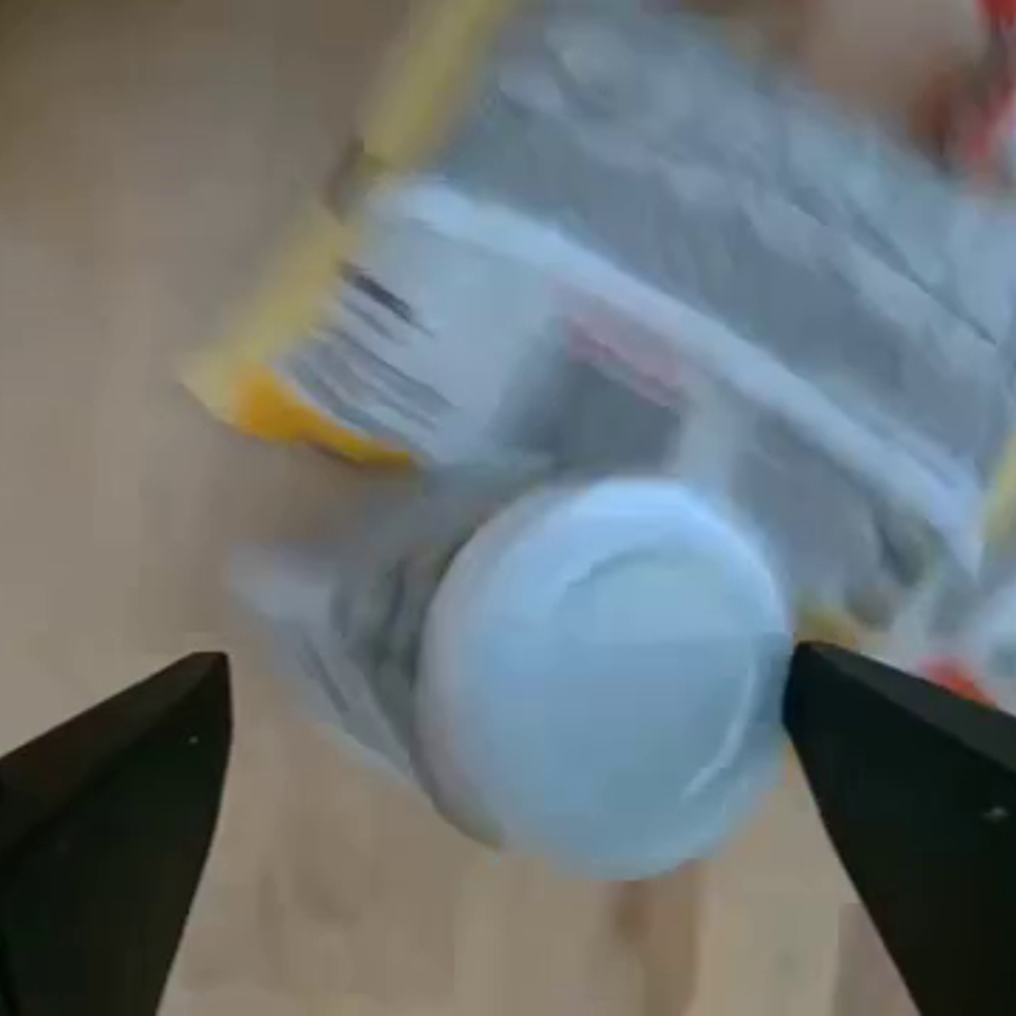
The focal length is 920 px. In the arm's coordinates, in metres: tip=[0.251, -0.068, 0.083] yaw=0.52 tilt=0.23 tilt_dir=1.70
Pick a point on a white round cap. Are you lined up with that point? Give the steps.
White round cap: pixel (611, 673)
Where the gripper would land: (501, 676)
Error right in the image: about 0.012 m
Error up in the image: about 0.002 m
Image right, in the arm's axes = (cos(yaw), sin(yaw)) = (cos(0.52), sin(0.52)) = (0.868, 0.497)
Image up, in the arm's axes = (-sin(yaw), cos(yaw)) = (-0.497, 0.868)
Move = error right * image right + error up * image up = 0.012 * (0.868, 0.497) + 0.002 * (-0.497, 0.868) = (0.009, 0.008) m
Target = tip + move = (0.251, -0.068) + (0.009, 0.008) = (0.260, -0.060) m
Distance to move = sqrt(0.009^2 + 0.008^2) = 0.012 m
Lined up (within 0.02 m)? 0.012 < 0.02, so yes
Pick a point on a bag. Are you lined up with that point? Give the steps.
Bag: pixel (833, 365)
Where the gripper would land: (501, 676)
Error right in the image: about 0.063 m
Error up in the image: about 0.038 m
Image right, in the arm's axes = (cos(yaw), sin(yaw)) = (cos(0.52), sin(0.52)) = (0.868, 0.497)
Image up, in the arm's axes = (-sin(yaw), cos(yaw)) = (-0.497, 0.868)
Move = error right * image right + error up * image up = 0.063 * (0.868, 0.497) + 0.038 * (-0.497, 0.868) = (0.036, 0.064) m
Target = tip + move = (0.251, -0.068) + (0.036, 0.064) = (0.287, -0.004) m
Distance to move = sqrt(0.036^2 + 0.064^2) = 0.073 m
Lined up (within 0.02 m)? 0.073 >= 0.02, so no
